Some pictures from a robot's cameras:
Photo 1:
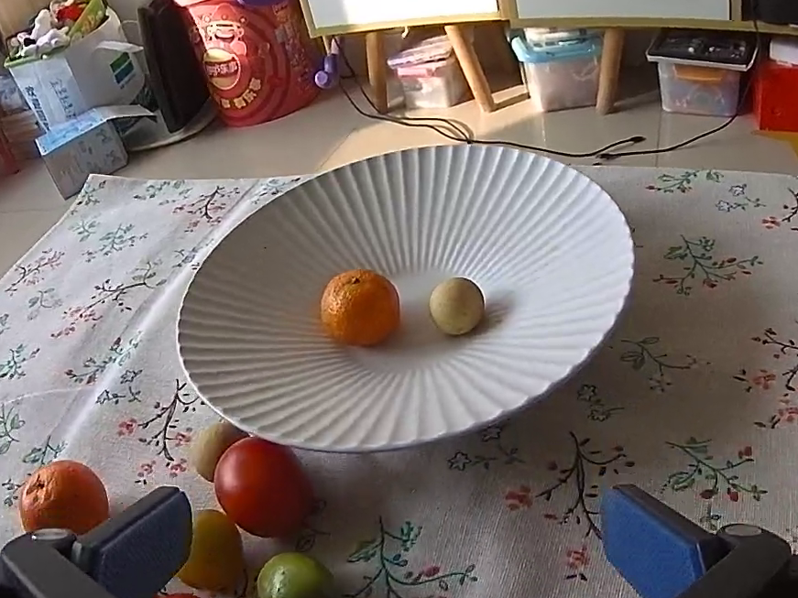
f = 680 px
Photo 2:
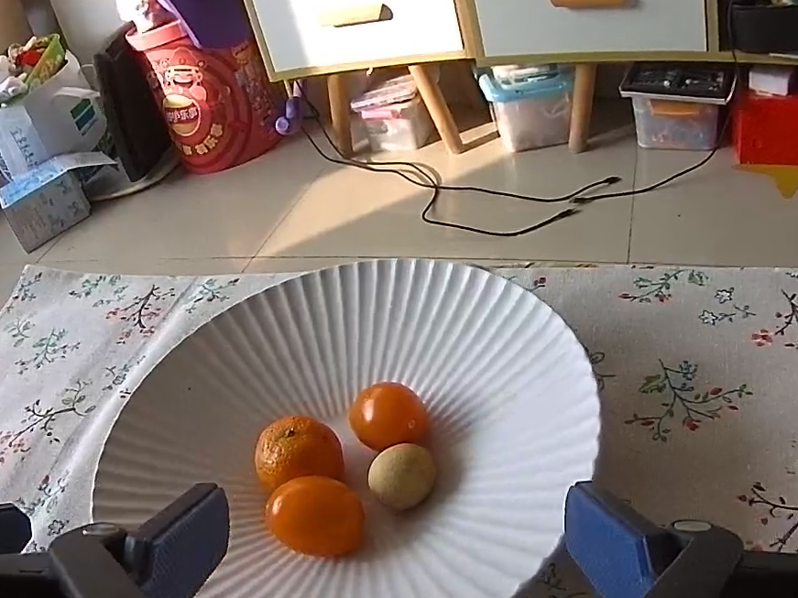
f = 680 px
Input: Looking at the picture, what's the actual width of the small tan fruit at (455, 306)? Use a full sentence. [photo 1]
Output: The width of the small tan fruit at (455, 306) is 0.025 metres.
